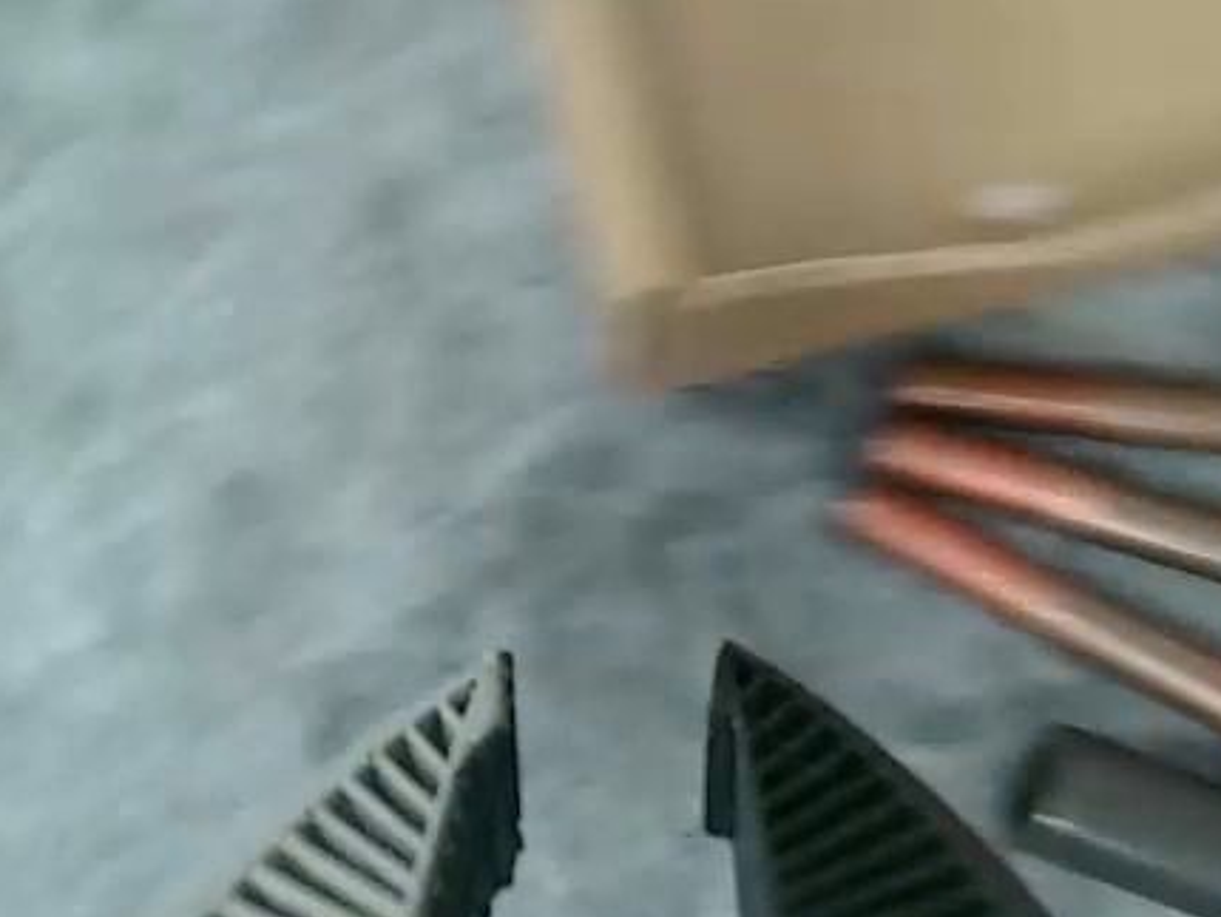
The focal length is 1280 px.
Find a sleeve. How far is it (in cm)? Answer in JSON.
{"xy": [1154, 830], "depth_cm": 16.4}
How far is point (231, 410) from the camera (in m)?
0.18
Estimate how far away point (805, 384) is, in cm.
18.4
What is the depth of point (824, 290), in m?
0.14
